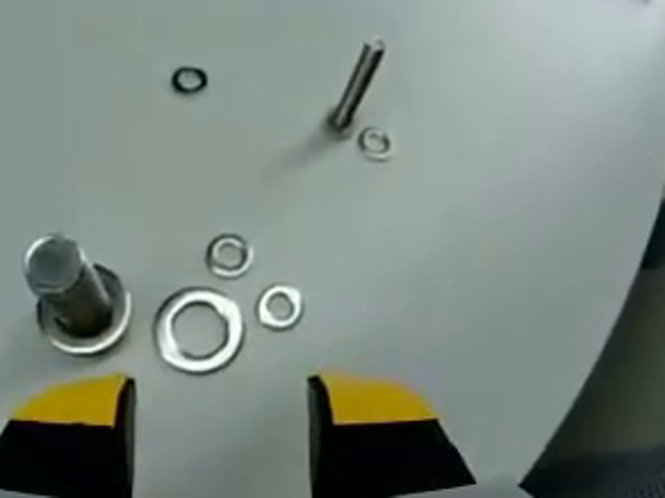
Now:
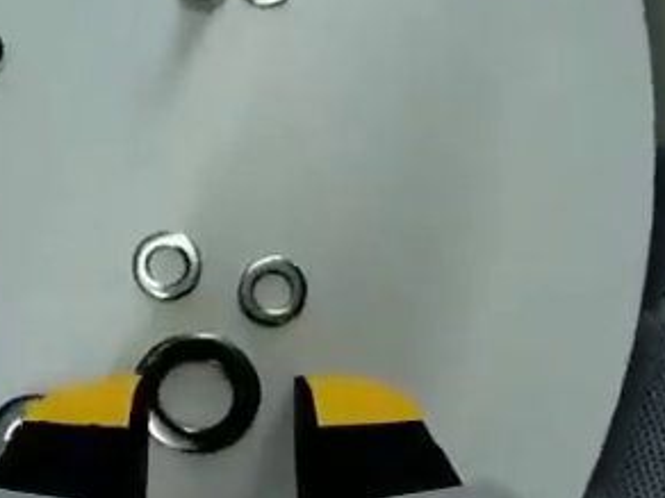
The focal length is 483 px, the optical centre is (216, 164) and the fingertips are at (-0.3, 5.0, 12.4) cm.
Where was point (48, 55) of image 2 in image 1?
[224, 103]
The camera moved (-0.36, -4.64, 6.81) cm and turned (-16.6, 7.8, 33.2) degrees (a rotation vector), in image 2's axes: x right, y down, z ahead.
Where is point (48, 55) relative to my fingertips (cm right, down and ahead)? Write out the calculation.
Match in image 1: (224, 103)
Lens distortion: too large to triangulate
Depth ≈ 15.0 cm
Right of the camera ≈ -5.5 cm
Down from the camera ≈ -3.6 cm
From the fingertips = (right, down, depth) - fingertips = (-5.5, -3.6, 15.0) - (-0.3, 5.0, 12.4) = (-5.2, -8.6, 2.6) cm
Between the fingers? no
